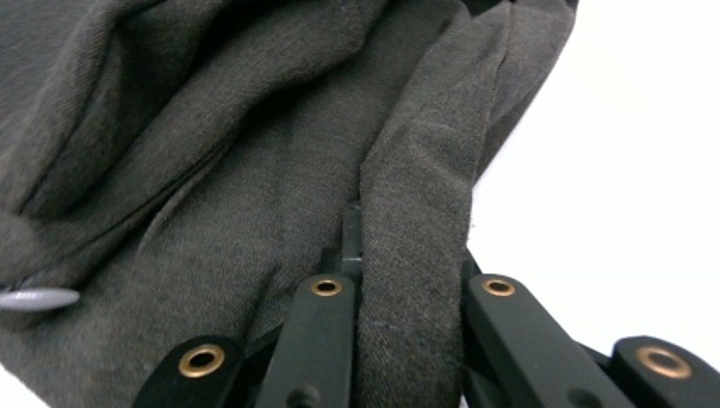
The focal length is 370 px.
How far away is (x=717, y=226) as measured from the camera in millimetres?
130
